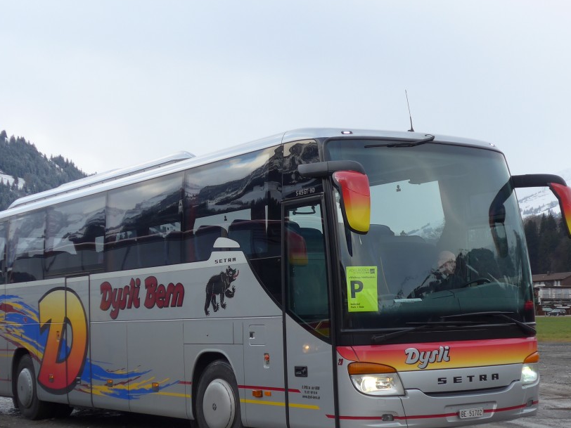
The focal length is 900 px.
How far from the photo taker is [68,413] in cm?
1501

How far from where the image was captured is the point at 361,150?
8.92 meters

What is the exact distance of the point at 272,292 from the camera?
30.3ft

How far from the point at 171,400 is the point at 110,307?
2.01m

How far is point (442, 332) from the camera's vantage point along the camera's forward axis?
336 inches

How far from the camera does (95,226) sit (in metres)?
12.9

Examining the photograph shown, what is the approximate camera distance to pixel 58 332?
45.2 ft

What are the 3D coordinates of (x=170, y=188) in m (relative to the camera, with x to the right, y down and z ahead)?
(-1.42, -0.31, 11.27)

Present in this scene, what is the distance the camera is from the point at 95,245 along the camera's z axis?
1286 cm

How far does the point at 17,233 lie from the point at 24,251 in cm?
45

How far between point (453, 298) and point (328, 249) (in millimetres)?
1324

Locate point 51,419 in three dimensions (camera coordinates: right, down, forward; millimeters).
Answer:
(-3793, 3334, 14700)

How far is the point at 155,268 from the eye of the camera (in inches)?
448

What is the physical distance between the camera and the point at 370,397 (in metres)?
8.21

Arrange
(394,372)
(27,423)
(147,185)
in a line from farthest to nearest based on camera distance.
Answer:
(27,423) → (147,185) → (394,372)

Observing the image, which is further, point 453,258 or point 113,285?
point 113,285

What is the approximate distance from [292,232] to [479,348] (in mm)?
2180

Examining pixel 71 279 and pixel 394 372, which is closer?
pixel 394 372

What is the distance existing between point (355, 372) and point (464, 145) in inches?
112

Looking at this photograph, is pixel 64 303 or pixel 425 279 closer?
pixel 425 279

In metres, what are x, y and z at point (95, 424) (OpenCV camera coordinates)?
(-2.93, 3.24, 13.92)

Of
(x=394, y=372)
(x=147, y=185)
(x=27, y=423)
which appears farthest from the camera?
(x=27, y=423)

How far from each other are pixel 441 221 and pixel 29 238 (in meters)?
8.12
